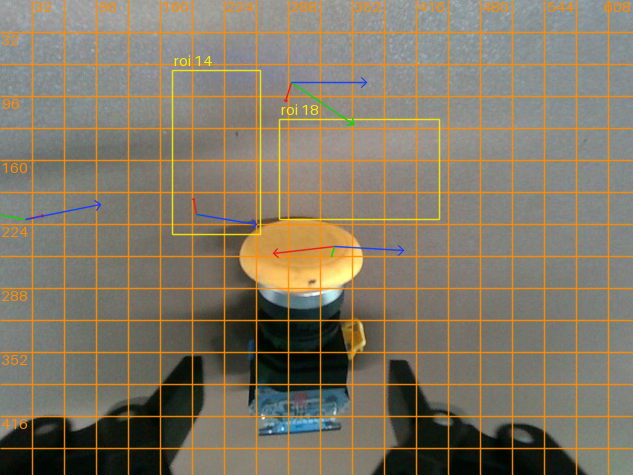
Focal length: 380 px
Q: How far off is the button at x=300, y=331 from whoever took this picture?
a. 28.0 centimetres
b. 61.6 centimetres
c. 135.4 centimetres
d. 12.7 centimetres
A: d
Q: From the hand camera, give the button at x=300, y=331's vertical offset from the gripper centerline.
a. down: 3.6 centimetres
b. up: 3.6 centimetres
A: b
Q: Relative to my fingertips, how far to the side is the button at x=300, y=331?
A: right: 0.4 centimetres
